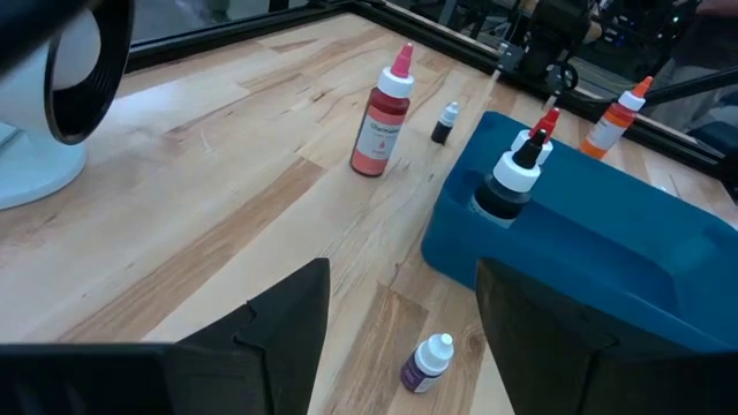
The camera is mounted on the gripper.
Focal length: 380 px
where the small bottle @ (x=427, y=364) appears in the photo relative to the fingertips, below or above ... below
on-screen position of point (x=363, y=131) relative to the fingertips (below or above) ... above
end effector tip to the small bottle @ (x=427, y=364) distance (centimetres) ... 11.0
